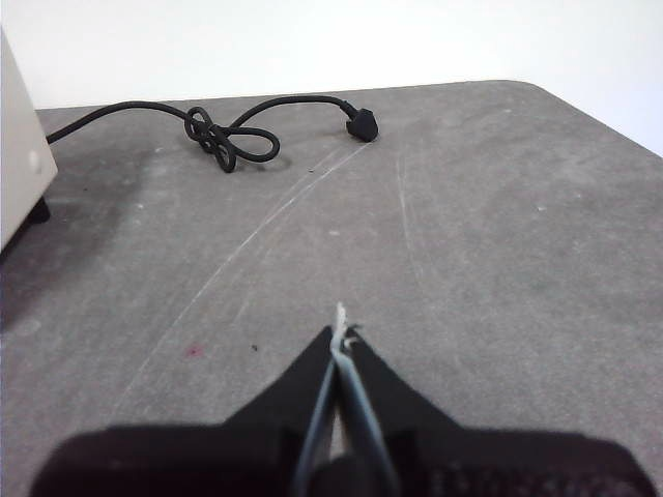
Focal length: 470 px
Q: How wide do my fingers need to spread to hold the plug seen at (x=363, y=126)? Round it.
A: 3 centimetres
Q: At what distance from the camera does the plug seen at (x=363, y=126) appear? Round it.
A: 55 centimetres
